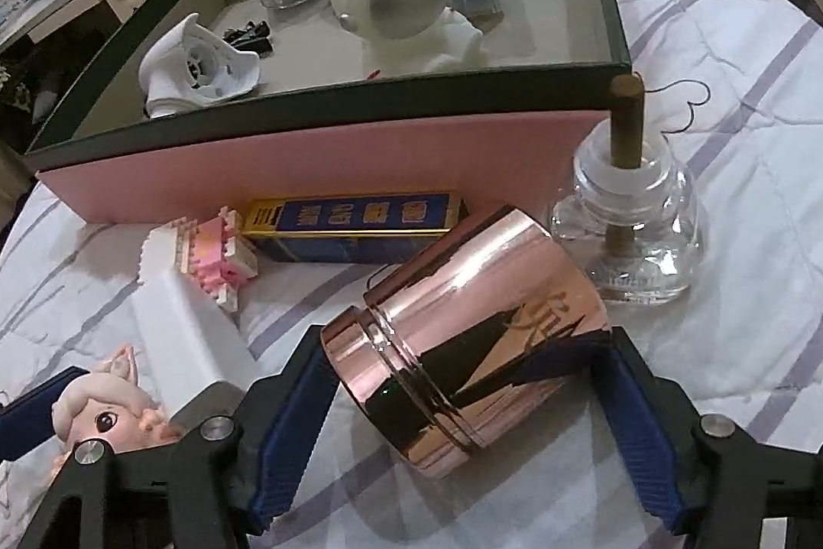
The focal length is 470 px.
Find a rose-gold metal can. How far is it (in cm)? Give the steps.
Location: (474, 332)
Endpoints: (366, 415), (570, 259)
Size in the image = √((570 − 366)² + (415 − 259)²) = 257 px
Actual size ≈ 5.1 cm
Depth = focal length × actual size / size in the image = 470 × 5.1 / 257 = 9.3 cm
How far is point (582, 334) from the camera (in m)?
0.094
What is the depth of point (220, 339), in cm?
12.6
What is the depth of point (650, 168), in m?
0.094
